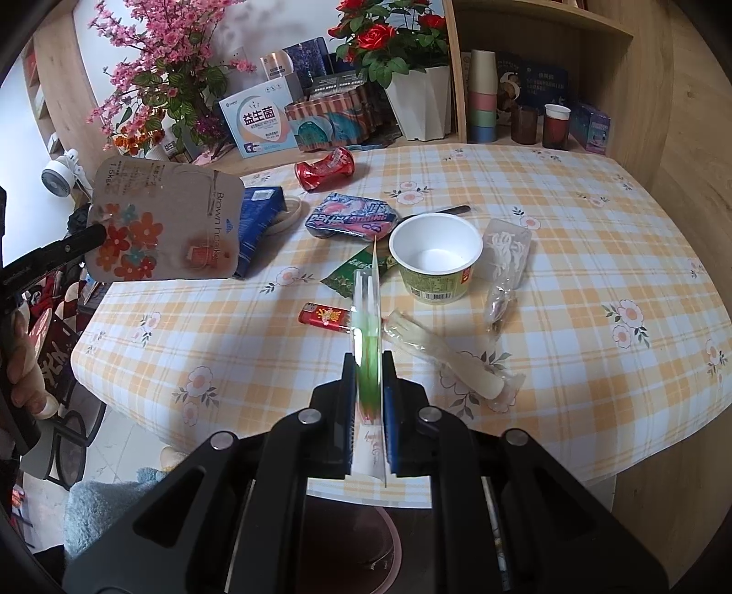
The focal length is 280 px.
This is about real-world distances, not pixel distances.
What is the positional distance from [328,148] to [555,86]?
28.00 inches

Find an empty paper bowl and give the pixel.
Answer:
[436, 255]

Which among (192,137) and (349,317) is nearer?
(349,317)

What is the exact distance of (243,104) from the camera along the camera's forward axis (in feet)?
2.188

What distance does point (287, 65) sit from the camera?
24.98 inches

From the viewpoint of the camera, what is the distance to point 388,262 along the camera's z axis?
1.001 feet

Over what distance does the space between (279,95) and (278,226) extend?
1.728ft

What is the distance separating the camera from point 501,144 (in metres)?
0.553

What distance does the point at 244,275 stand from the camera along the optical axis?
0.356 m

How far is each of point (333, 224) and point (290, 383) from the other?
19.7 centimetres

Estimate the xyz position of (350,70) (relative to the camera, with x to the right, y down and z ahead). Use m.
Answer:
(-0.049, -0.681, 0.663)

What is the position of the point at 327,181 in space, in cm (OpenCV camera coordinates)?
(-7.0, -20.2, 48.1)

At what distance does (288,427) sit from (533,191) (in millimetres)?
452

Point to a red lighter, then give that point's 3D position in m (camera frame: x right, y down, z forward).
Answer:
(325,315), at (-0.041, 0.023, 0.273)

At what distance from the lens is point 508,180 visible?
1.298 ft

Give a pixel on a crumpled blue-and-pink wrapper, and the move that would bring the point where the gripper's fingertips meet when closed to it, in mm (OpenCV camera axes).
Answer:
(352, 217), offset (-19, -134, 227)

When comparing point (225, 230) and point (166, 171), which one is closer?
point (166, 171)

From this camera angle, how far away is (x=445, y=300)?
263 mm

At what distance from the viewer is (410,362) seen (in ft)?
0.779
